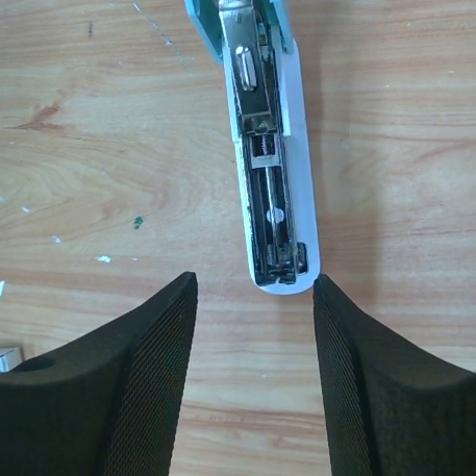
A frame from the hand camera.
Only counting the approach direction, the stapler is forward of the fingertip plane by 55 mm.
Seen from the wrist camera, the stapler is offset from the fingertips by 5 mm to the left.
